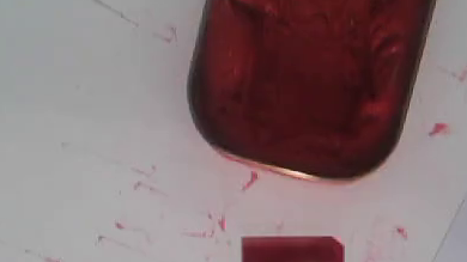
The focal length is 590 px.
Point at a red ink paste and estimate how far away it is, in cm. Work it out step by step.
Location: (311, 40)
Edge pixels: (205, 23), (414, 71)
Size in pixels = √((414 - 205)² + (71 - 23)²) = 214 px
Physical size ≈ 8.3 cm
Distance from the camera = focal length × physical size / size in pixels = 590 × 8.3 / 214 = 22.9 cm
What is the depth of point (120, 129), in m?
0.246
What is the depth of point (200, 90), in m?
0.228
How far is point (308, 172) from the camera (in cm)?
23.1
